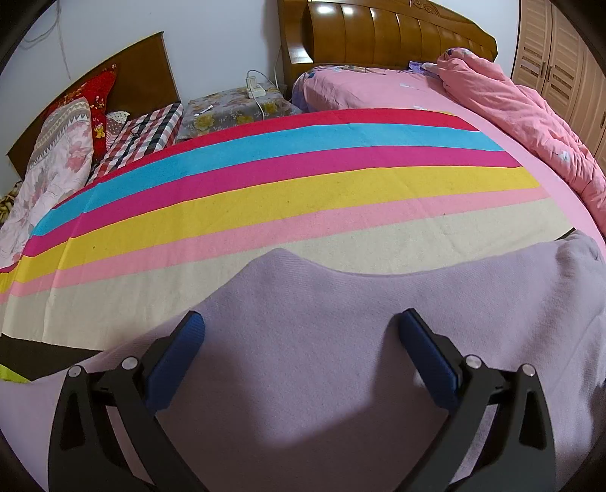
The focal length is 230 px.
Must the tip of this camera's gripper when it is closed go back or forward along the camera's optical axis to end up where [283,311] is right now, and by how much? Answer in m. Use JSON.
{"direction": "back", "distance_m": 0.020}

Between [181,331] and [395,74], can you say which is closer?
[181,331]

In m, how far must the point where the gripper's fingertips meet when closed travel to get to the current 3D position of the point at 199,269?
0.073

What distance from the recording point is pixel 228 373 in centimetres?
9.6

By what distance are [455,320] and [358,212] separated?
10.4 centimetres

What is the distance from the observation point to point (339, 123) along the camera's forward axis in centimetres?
26.6

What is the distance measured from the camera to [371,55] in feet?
2.944

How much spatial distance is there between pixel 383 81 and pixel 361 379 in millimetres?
1042

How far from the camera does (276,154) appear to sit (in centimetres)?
22.5

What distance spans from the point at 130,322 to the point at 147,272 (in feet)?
0.132

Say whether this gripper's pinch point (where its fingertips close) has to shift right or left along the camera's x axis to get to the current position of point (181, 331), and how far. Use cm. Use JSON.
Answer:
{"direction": "left", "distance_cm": 5.1}

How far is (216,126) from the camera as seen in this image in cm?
85.2

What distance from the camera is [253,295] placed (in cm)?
11.6

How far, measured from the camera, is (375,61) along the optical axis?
0.927 meters

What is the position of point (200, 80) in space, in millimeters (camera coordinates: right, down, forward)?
(-552, -929, 950)

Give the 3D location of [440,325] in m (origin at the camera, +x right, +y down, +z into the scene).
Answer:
(0.073, 0.039, 0.102)

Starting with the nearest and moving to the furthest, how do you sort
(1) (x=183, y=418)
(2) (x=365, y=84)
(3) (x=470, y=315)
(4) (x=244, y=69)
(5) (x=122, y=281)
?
1. (1) (x=183, y=418)
2. (3) (x=470, y=315)
3. (5) (x=122, y=281)
4. (2) (x=365, y=84)
5. (4) (x=244, y=69)

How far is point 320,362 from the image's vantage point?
0.319ft

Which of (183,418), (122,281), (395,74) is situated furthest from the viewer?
(395,74)

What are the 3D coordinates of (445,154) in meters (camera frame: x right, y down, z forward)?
(0.175, -0.116, 0.228)

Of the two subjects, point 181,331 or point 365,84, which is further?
point 365,84

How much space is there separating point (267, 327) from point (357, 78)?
1.008m

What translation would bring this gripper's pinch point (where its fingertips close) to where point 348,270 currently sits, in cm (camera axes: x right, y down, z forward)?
(3.0, -2.2, 1.3)

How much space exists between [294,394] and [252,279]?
0.062 metres

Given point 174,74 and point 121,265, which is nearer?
point 121,265

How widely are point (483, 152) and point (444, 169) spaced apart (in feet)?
0.425

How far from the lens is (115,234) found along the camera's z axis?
0.172m
